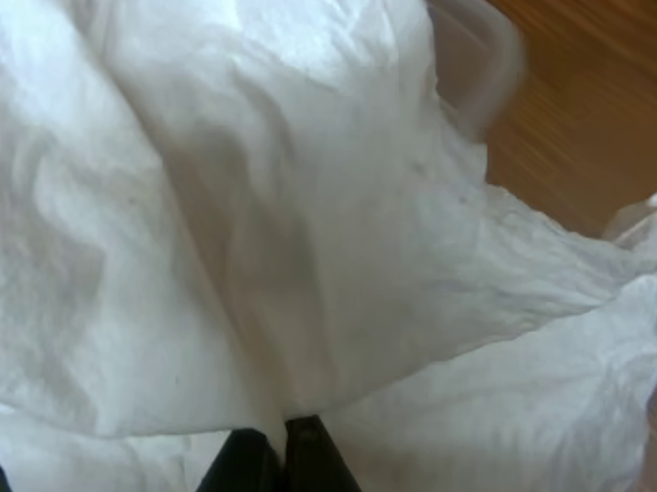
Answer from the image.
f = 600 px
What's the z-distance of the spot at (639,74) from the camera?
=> 32 centimetres
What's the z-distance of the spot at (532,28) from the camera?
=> 32 centimetres
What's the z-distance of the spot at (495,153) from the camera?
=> 31 centimetres
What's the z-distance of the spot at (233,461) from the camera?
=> 7 centimetres
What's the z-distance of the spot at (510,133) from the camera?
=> 31 centimetres
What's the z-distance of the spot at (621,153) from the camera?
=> 31 centimetres
